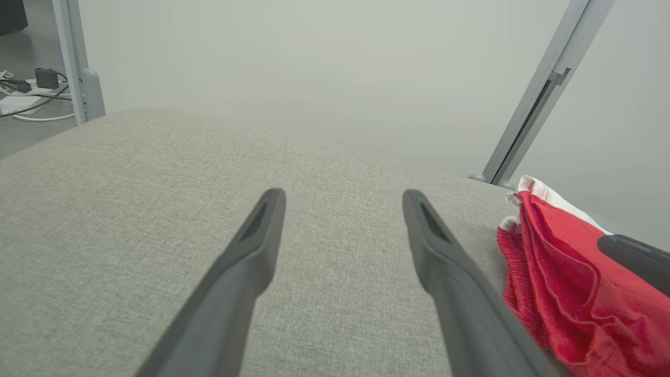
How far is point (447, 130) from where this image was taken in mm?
665

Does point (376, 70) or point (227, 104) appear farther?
point (227, 104)

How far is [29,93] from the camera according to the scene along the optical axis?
1.068 metres

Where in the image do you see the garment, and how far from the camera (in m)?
[560,290], 0.196 m

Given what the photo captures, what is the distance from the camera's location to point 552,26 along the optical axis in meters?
0.520

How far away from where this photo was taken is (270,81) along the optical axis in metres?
0.695

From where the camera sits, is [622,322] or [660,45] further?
[660,45]

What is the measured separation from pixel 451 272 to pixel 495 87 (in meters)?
0.641

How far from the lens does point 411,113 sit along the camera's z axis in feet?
2.171

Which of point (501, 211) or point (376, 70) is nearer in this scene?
point (501, 211)

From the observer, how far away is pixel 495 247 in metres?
0.280

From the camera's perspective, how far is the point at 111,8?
0.686 metres

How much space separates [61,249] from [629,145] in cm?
88.7

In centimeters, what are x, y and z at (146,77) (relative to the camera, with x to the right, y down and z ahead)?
(-45.7, -27.1, 76.7)

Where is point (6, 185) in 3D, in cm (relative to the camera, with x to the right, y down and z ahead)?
(-27.0, -0.2, 25.9)

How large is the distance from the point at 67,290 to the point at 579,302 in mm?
315

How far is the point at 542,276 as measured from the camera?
8.10 inches

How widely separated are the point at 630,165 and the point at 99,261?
2.908 ft
